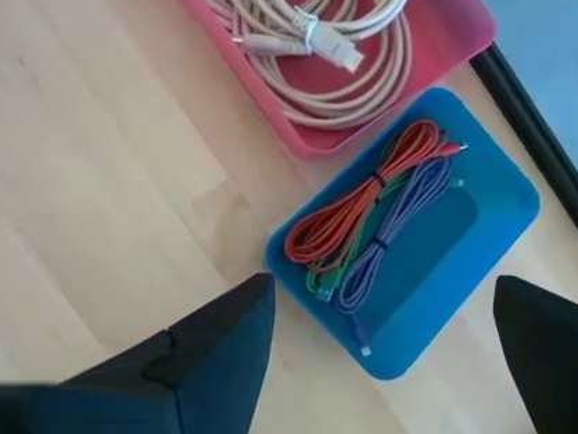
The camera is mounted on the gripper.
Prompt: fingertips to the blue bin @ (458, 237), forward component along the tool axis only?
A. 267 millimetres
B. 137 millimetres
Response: A.

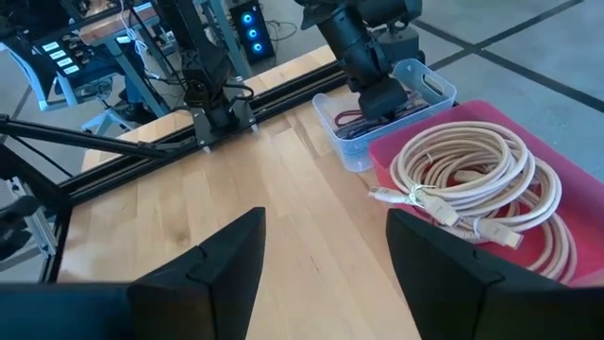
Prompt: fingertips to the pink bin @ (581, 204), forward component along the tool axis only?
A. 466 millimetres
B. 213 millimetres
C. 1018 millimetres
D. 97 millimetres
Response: B.

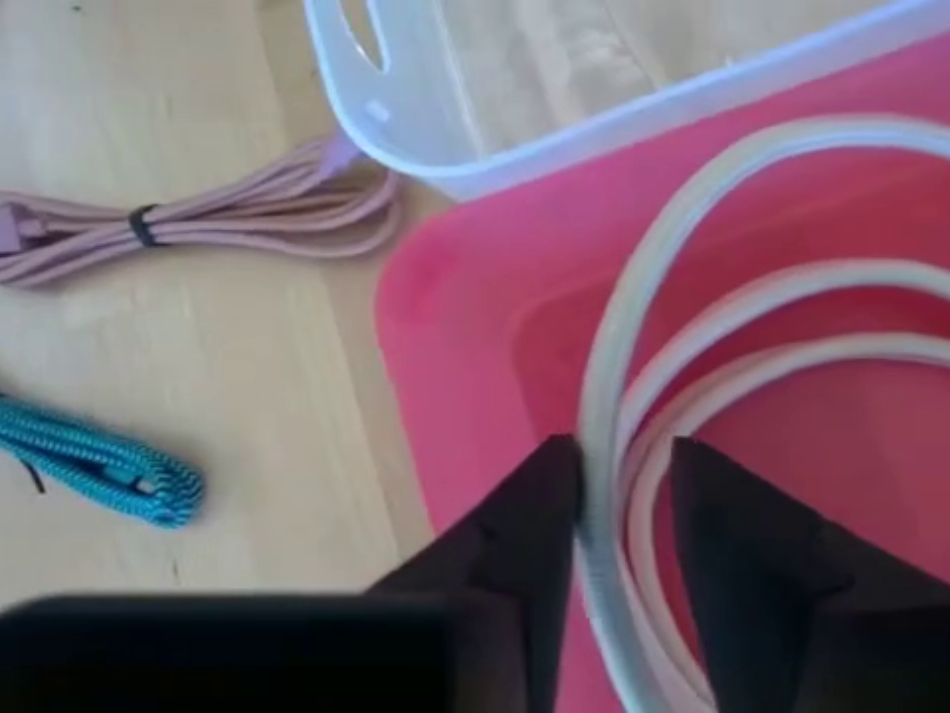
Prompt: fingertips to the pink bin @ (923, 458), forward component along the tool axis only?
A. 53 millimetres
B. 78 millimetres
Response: A.

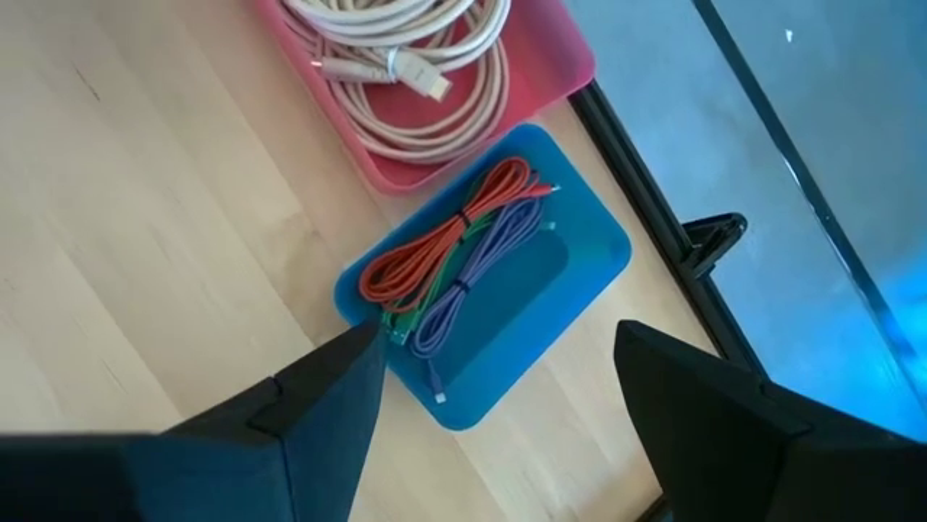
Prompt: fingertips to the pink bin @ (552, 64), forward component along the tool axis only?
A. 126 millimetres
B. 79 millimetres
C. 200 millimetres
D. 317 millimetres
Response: D.

